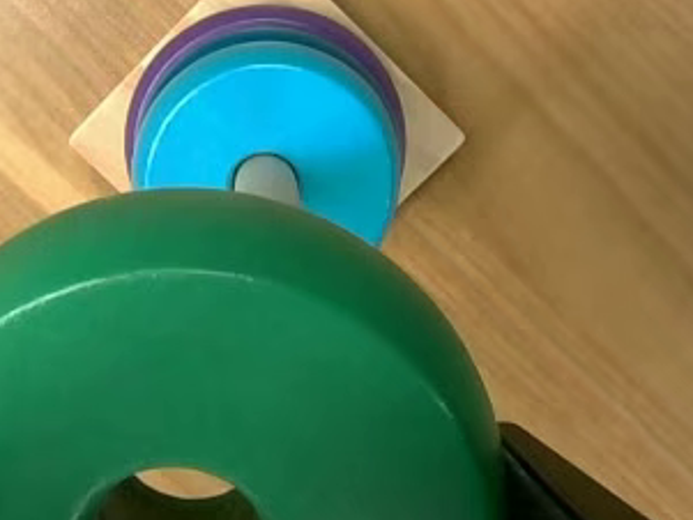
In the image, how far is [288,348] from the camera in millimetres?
81

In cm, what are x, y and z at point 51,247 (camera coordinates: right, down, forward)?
(-2.8, -0.1, 8.2)

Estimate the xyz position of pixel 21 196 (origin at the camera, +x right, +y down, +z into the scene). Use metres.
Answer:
(-0.105, -0.020, 0.278)

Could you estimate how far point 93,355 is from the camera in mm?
79

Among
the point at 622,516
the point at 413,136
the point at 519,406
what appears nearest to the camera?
the point at 622,516

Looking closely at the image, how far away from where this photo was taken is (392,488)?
8.7 cm

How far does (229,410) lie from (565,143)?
0.23 meters

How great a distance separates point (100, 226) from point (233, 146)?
0.396 ft

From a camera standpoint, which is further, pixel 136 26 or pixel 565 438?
pixel 565 438

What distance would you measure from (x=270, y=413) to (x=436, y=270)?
0.722 ft

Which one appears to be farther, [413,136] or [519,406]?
[519,406]

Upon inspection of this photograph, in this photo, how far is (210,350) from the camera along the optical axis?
8.0 cm

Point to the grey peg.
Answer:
(268, 180)

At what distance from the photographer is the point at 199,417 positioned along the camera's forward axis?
8.3cm

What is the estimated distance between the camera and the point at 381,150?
0.20 meters

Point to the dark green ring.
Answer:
[189,284]

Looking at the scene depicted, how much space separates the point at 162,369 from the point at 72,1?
8.33 inches

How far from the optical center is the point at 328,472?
8.6 centimetres

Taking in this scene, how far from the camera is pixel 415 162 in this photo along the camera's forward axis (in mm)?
267

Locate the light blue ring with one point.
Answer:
[268,118]
